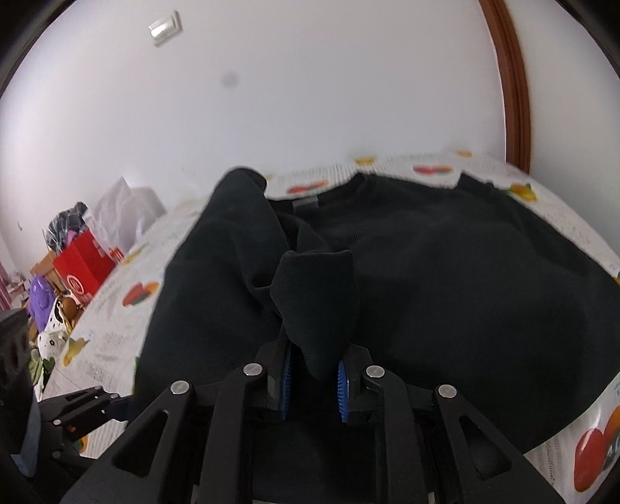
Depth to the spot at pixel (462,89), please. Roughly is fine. About 36 cm.
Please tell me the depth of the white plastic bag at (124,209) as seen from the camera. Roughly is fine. It's roughly 51 cm from the lens.
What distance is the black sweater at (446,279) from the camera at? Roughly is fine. It's 16 cm away.
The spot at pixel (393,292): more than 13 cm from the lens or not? yes
